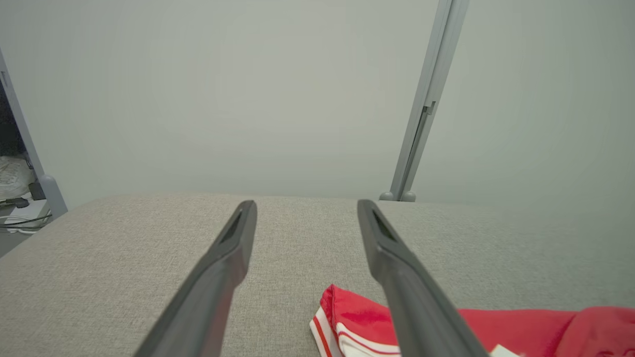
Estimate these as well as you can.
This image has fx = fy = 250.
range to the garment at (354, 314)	19 cm
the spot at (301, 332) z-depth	21 cm
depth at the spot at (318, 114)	65 cm
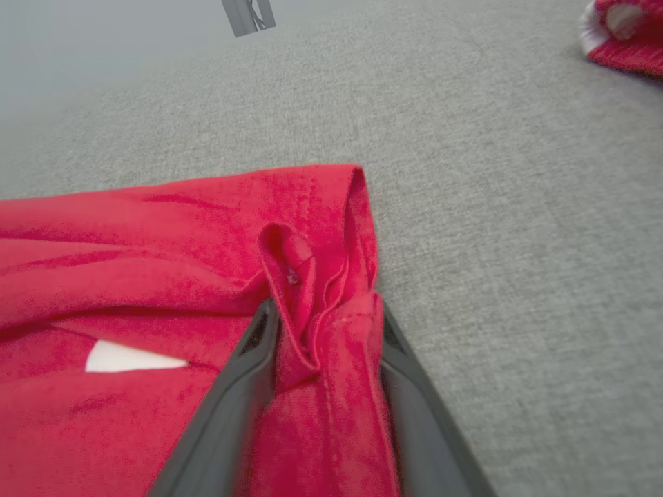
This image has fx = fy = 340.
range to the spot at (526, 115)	13 cm
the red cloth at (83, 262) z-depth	12 cm
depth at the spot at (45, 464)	8 cm
